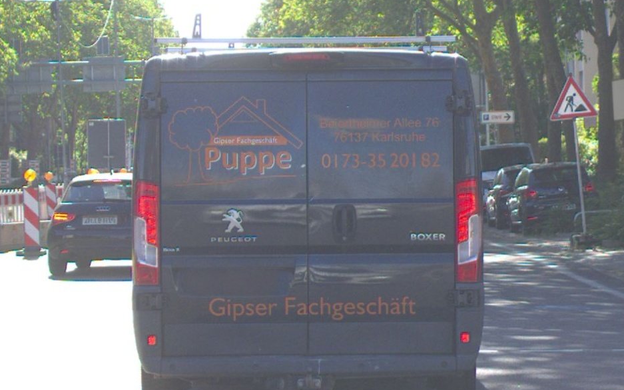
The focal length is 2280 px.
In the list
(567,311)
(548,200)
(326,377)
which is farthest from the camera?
(548,200)

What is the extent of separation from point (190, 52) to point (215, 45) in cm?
116

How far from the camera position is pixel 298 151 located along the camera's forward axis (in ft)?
41.5

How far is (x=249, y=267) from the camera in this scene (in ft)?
41.5

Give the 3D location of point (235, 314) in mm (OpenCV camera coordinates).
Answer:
(-424, 654, 12602)

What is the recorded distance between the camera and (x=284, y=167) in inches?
498

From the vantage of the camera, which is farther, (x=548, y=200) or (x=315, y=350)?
(x=548, y=200)

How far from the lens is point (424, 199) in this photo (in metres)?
12.6

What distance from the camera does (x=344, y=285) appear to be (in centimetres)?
1259

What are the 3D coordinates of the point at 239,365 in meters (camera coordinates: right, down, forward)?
(-0.40, 0.93, 12.57)

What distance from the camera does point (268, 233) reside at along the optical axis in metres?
12.6

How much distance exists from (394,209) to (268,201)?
0.69 meters

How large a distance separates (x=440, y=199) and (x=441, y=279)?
442 mm

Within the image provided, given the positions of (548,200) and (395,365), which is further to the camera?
(548,200)

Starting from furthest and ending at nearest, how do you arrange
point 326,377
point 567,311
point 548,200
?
point 548,200 → point 567,311 → point 326,377

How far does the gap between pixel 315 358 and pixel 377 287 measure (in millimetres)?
519

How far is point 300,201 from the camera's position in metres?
12.6

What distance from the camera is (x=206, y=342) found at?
12.6 metres

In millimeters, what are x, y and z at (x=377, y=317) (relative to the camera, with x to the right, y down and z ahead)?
(364, 672, 12636)

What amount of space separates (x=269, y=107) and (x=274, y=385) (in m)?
1.83

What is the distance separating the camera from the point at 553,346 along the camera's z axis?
18.7m

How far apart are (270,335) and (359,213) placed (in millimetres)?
841

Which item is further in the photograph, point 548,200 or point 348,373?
point 548,200
